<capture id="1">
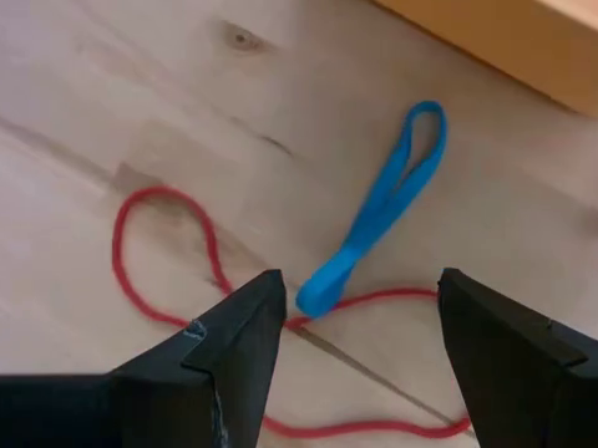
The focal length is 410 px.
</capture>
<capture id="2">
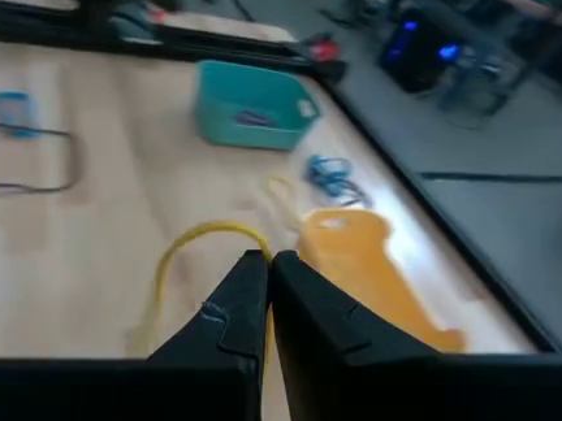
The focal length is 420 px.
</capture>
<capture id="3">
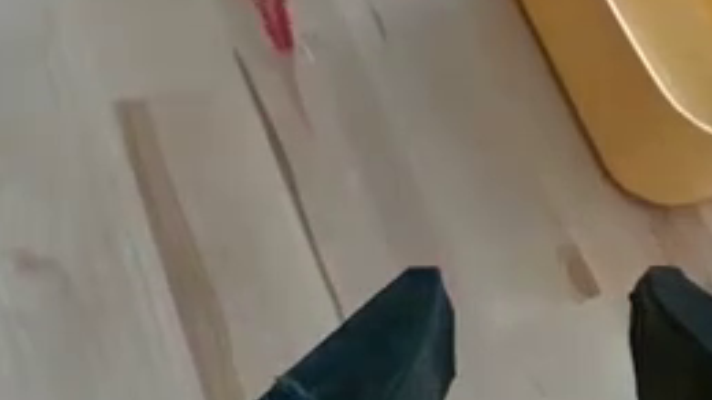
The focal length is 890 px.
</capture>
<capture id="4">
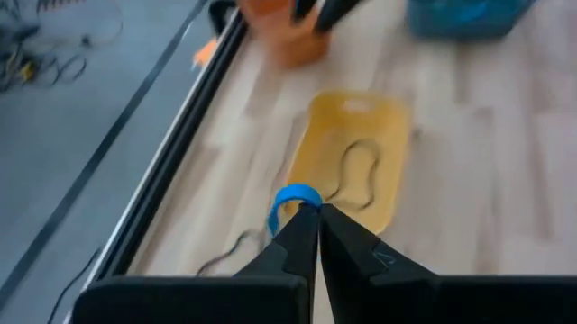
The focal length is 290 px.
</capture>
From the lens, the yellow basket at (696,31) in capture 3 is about 14 inches away.
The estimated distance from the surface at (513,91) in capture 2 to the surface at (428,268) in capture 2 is 145 inches.
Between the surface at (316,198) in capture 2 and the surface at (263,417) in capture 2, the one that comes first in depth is the surface at (263,417) in capture 2.
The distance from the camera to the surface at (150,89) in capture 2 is 21 inches.
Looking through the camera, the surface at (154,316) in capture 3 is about 10 inches away.
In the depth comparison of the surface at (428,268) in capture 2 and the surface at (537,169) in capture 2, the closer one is the surface at (428,268) in capture 2.
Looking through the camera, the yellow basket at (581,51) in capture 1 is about 3 inches away.
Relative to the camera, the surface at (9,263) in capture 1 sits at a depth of 7 inches.
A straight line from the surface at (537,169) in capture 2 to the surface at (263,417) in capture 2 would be 135 inches long.
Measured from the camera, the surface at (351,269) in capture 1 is 5 inches away.
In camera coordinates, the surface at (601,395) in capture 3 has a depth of 11 inches.
